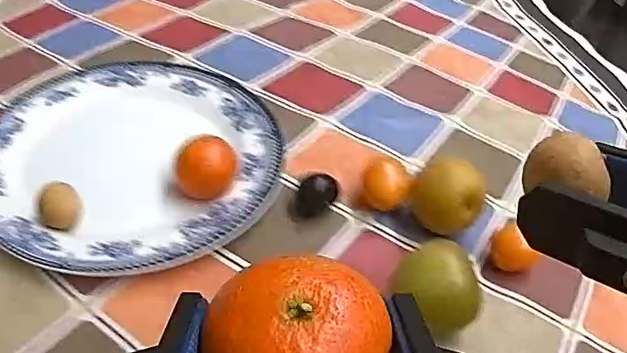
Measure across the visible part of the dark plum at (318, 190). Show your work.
True size ≈ 3.3 cm
Edge pixels: (305, 221), (326, 173)
Size in pixels = sqrt((326 - 305)^2 + (221 - 173)^2) = 52 px
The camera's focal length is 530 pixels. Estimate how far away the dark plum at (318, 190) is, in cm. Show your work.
Depth = focal length * true size / size in pixels = 530 * 3.3 / 52 = 33.6 cm
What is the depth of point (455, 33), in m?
0.57
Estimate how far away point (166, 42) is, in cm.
48.3
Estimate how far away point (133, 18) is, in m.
0.52
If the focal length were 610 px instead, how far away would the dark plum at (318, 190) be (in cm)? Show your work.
Depth = focal length * true size / size in pixels = 610 * 3.3 / 52 = 38.7 cm
